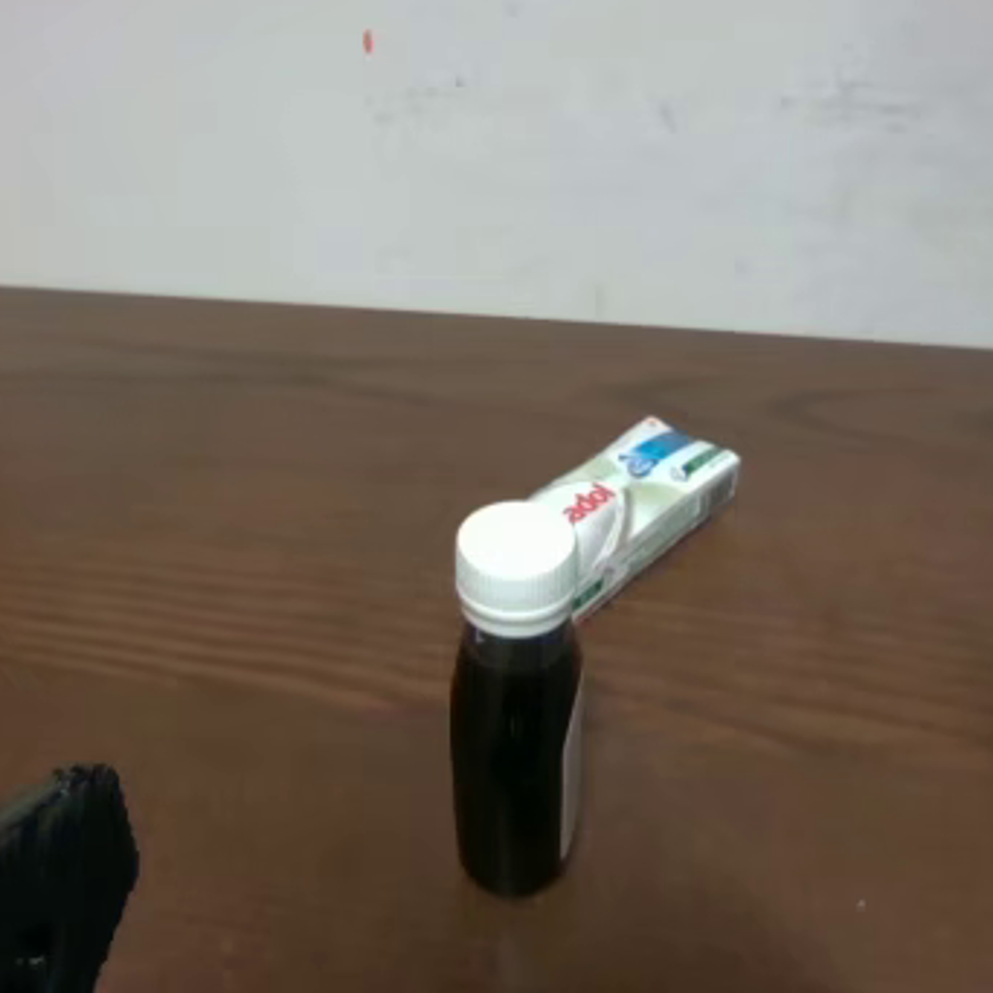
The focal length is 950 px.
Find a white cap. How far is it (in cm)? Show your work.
Position in the image: (521, 567)
Edge pixels: (516, 503), (516, 634)
Apparent size = 634 - 503 = 131 px
Physical size ~ 3.2 cm
Distance = focal length * physical size / apparent size = 950 * 3.2 / 131 = 23.2 cm
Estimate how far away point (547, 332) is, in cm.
60.5
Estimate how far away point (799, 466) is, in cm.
47.1
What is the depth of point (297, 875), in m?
0.274
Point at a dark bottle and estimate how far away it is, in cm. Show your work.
Position in the image: (521, 654)
Edge pixels: (451, 699), (579, 699)
Apparent size = 579 - 451 = 128 px
Physical size ~ 3.4 cm
Distance = focal length * physical size / apparent size = 950 * 3.4 / 128 = 25.2 cm
